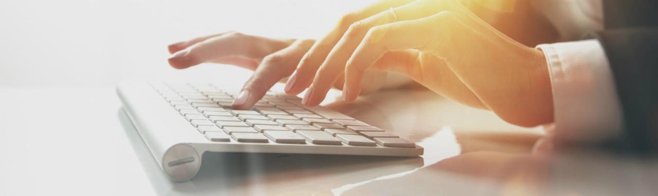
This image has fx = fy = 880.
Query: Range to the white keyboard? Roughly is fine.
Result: 454 mm
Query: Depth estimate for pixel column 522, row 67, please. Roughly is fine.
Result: 529 mm
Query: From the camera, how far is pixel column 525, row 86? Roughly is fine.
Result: 526 mm
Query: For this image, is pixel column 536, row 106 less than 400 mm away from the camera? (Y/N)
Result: N
